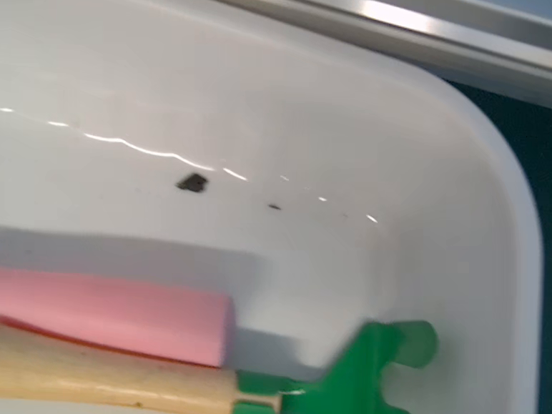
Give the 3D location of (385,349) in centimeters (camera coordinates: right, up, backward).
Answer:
(4.0, -4.9, -17.1)

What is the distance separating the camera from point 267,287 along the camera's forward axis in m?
0.190

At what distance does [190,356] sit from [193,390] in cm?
1.1

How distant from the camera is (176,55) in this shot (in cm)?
16.7

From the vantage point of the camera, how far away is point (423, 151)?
0.160 metres

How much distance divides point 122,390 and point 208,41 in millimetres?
111

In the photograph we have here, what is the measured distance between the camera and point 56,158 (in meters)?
0.193

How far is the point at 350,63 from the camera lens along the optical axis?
0.506ft

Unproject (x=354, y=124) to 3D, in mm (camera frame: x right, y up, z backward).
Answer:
(27, 25, -169)

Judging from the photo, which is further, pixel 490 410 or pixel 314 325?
pixel 314 325

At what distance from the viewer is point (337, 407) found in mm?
168

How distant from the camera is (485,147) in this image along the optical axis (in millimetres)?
143

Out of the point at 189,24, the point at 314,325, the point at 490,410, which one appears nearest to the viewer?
the point at 490,410

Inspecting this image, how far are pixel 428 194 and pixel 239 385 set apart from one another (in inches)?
3.57

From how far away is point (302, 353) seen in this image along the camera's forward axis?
0.184 meters

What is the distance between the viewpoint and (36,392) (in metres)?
0.158

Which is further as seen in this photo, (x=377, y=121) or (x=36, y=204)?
(x=36, y=204)

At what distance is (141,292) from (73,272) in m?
0.031

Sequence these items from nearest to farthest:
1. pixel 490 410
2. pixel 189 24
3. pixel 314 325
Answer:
pixel 490 410 < pixel 189 24 < pixel 314 325

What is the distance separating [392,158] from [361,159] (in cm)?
1.3

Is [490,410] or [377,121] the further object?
[377,121]

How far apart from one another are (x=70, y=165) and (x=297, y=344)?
110 millimetres

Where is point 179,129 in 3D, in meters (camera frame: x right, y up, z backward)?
(-0.037, 0.027, -0.191)
